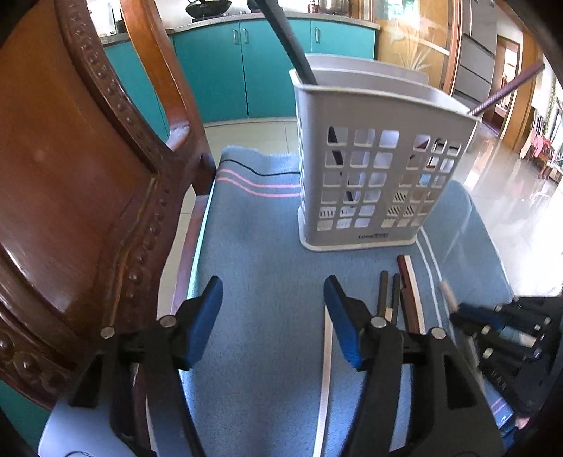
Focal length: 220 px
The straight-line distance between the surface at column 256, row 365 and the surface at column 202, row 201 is 0.197 meters.
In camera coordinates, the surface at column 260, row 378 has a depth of 0.147 meters.
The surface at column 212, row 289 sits 0.103 meters from the camera.
